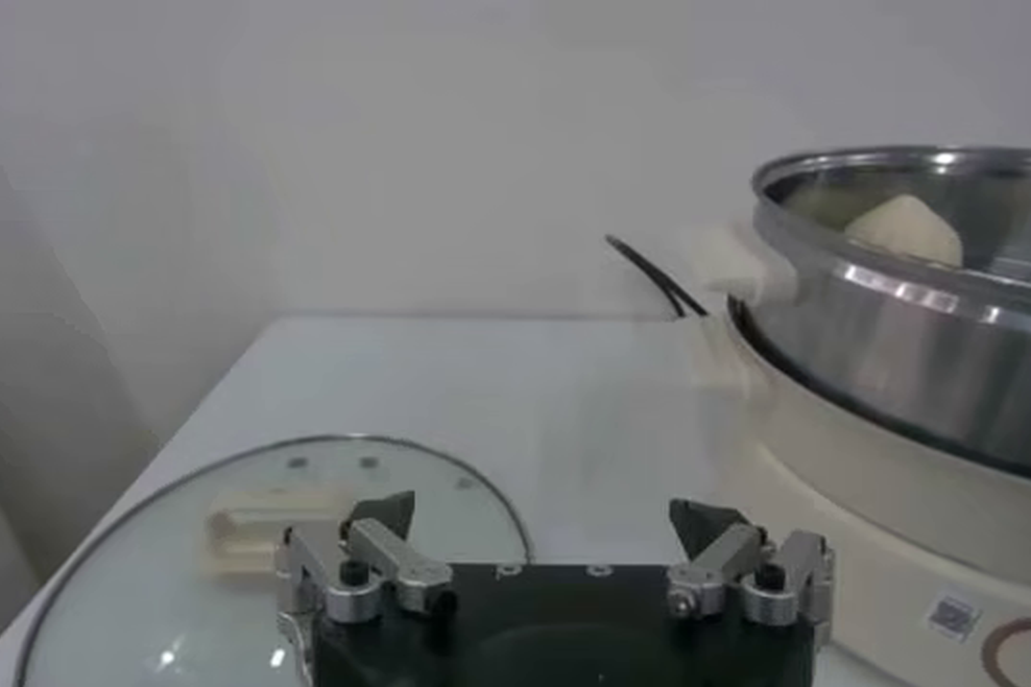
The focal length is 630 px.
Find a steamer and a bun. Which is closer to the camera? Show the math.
Steamer: at (968, 344), depth ~ 23.6 cm
Bun: at (911, 229), depth ~ 38.7 cm
Depths: 23.6 < 38.7
Closer: steamer
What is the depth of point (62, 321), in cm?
72.3
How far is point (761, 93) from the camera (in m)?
0.601
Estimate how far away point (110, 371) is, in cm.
75.3
